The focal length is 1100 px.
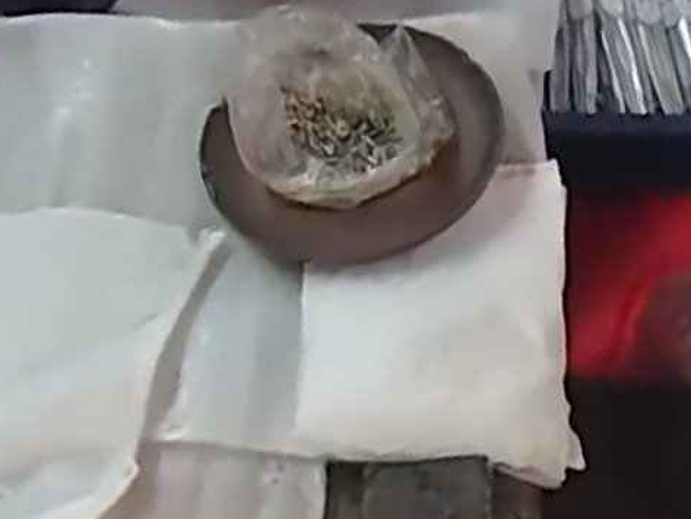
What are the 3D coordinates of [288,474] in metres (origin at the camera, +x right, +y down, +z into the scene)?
(-0.018, 0.071, 0.370)

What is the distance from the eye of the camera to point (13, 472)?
374 mm

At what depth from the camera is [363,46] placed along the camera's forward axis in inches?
16.25

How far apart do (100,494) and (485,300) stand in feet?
0.473

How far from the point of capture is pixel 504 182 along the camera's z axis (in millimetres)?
429

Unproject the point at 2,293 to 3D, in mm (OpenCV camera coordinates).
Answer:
(-124, 12, 416)

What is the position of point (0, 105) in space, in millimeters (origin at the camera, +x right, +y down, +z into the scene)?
(-137, -62, 461)

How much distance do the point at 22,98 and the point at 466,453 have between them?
236 mm

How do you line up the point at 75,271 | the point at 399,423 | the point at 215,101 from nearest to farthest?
the point at 399,423 → the point at 75,271 → the point at 215,101

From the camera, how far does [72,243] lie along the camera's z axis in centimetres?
42.4

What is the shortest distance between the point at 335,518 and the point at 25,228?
0.543 feet

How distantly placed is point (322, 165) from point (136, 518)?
0.149m

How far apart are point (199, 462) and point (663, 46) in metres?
0.401

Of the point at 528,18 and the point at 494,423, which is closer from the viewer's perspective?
the point at 494,423

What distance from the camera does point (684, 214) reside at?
2.153ft

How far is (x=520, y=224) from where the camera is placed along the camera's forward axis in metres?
0.413

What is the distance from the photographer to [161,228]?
0.428m

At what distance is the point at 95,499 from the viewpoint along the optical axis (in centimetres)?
36.1

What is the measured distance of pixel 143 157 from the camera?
442mm

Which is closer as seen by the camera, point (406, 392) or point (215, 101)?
point (406, 392)

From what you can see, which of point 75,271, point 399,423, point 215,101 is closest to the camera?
point 399,423

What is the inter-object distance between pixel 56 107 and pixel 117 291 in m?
0.093
